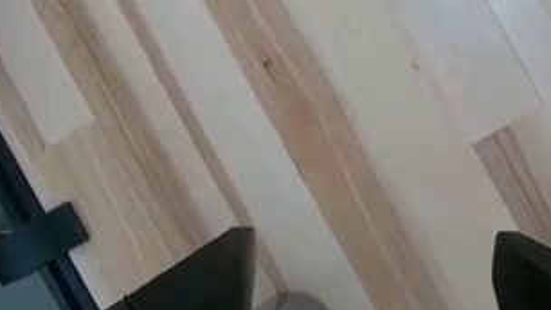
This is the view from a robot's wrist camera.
What is the depth value of the spot at (198, 255)?
Answer:
9.2 centimeters
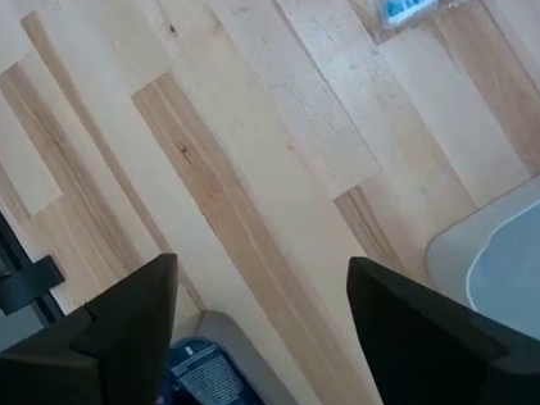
What is the depth value of the spot at (298, 267)?
Answer:
32.2 centimeters
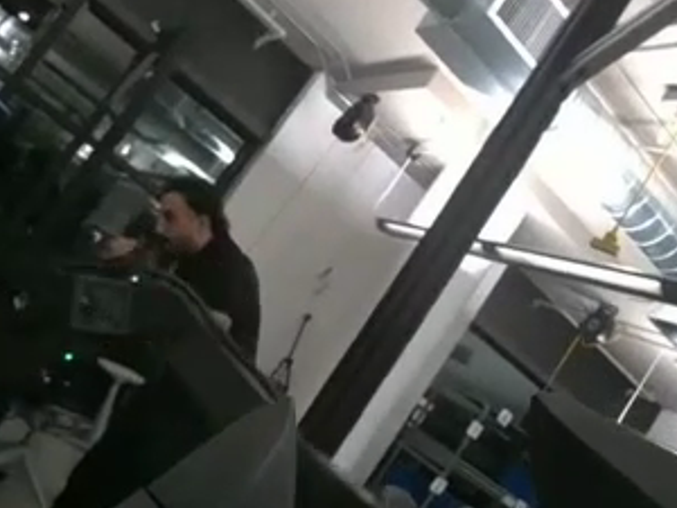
What is the depth value of the spot at (587, 215)?
Answer:
367.7 centimeters
